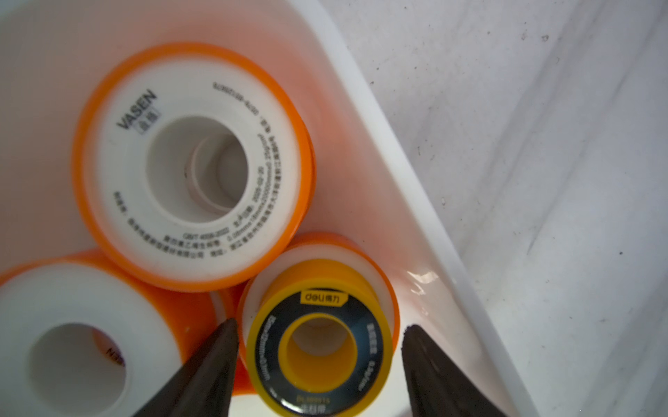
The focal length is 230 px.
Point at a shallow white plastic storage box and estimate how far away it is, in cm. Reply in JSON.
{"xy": [400, 172], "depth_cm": 6.2}
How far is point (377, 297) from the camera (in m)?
0.103
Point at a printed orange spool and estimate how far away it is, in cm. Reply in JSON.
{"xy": [202, 98], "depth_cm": 7.1}
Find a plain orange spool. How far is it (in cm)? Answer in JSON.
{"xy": [72, 299], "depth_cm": 7.3}
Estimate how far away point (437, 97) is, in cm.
12.7
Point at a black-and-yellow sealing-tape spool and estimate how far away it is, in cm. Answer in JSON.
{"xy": [369, 355], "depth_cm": 9.0}
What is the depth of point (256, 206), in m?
0.074
